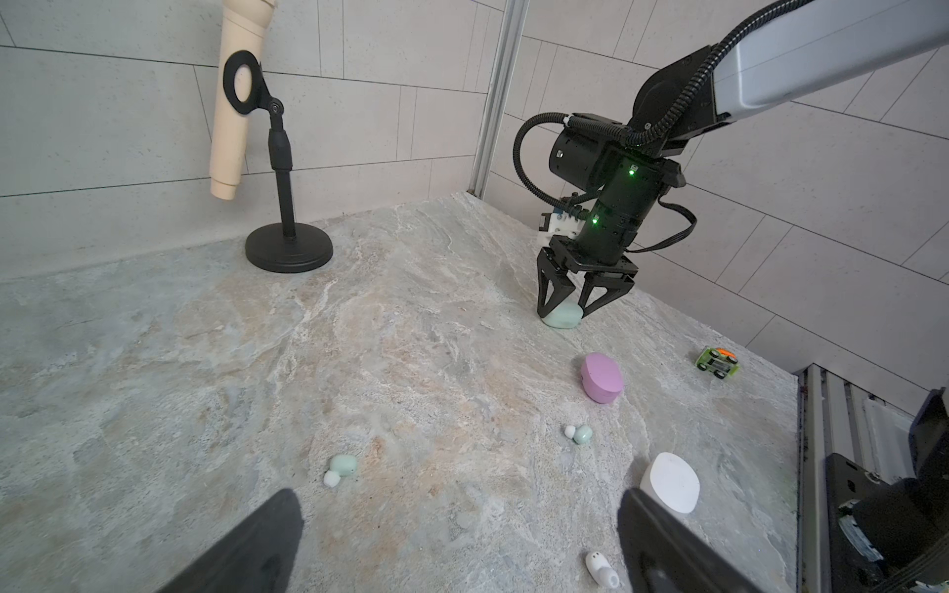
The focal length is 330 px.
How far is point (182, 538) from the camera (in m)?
0.222
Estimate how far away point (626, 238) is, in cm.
38.1
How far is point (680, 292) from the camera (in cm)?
63.7
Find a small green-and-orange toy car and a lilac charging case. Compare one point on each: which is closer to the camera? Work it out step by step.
Small green-and-orange toy car: at (716, 361), depth ~ 46.2 cm
Lilac charging case: at (601, 375), depth ~ 38.5 cm
Compare the depths: 38.5 < 46.2
Closer to the camera: lilac charging case
